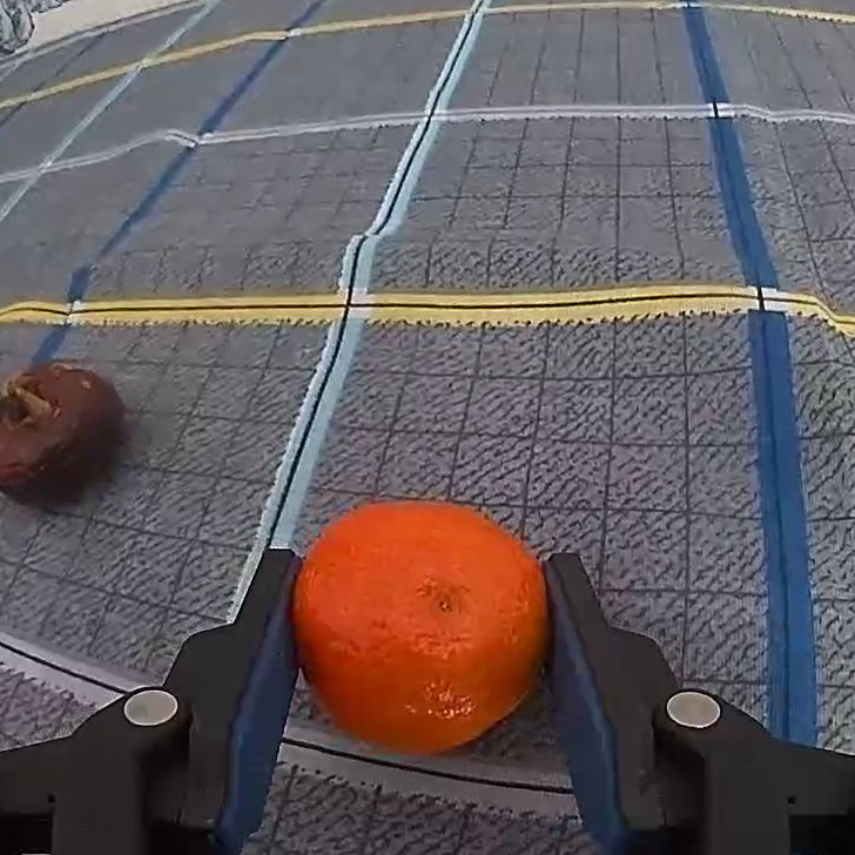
(1) Is the orange at (x=417, y=606)'s width under 1.7cm? (Y/N)
Solution: N
(2) How far off is the orange at (x=417, y=606) from the dark brown wrinkled fruit at (x=52, y=431)?
Solution: around 10.7cm
(3) In this picture, how far from the camera is the dark brown wrinkled fruit at (x=52, y=431)?
Solution: around 15.8cm
(4) how far away is the orange at (x=417, y=606) from the camera in this shot
Solution: around 9.9cm
